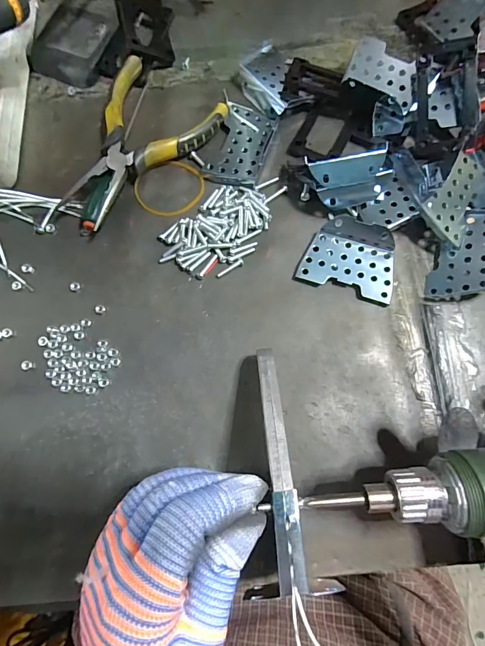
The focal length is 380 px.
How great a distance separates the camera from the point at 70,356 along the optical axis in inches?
10.85

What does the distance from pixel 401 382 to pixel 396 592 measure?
0.805 feet

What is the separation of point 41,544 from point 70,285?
0.18m

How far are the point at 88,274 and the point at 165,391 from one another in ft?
0.37

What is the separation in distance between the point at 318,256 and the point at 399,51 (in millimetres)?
223

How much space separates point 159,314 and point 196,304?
0.03 metres

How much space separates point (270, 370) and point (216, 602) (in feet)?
0.40

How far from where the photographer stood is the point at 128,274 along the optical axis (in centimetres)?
29.5

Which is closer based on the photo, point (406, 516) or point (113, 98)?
point (406, 516)

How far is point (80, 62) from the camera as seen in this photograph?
336 mm

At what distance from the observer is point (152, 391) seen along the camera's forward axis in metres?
0.27

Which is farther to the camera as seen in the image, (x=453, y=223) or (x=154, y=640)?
(x=453, y=223)

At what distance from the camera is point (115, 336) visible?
28.2 cm

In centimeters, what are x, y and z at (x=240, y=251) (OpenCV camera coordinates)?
(-0.2, -5.5, 29.5)

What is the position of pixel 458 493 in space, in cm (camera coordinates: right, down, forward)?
(10.1, 8.0, 17.8)

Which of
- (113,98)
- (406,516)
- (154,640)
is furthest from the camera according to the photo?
(113,98)

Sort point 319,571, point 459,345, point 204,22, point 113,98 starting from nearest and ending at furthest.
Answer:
point 319,571 → point 459,345 → point 113,98 → point 204,22

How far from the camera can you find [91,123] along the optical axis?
333 mm

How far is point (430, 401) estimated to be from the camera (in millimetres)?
265

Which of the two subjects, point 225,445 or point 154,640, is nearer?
point 154,640

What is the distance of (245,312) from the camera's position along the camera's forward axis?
11.27 inches

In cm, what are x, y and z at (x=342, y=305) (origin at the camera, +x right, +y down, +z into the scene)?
(7.5, -1.3, 28.4)

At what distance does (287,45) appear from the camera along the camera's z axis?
1.150 ft
